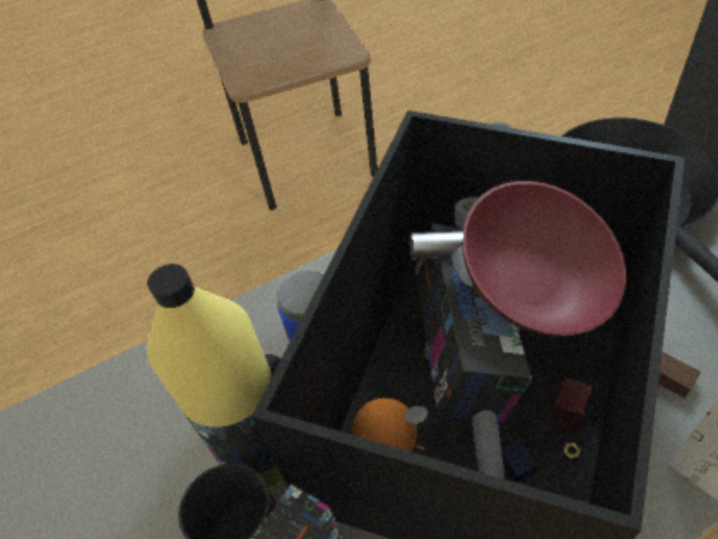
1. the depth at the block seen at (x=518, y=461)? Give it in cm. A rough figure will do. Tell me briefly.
Close to 66 centimeters.
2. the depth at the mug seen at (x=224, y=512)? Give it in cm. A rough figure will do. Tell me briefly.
Close to 68 centimeters.
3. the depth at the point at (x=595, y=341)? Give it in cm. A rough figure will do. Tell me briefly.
Close to 77 centimeters.
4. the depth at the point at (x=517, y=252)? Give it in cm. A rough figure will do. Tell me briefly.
Close to 67 centimeters.
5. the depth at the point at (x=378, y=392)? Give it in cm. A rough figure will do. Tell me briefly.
Close to 75 centimeters.
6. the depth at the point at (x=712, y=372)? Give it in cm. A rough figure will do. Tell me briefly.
Close to 73 centimeters.
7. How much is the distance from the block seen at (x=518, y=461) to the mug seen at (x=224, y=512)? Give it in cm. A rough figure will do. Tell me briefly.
My estimate is 32 centimeters.
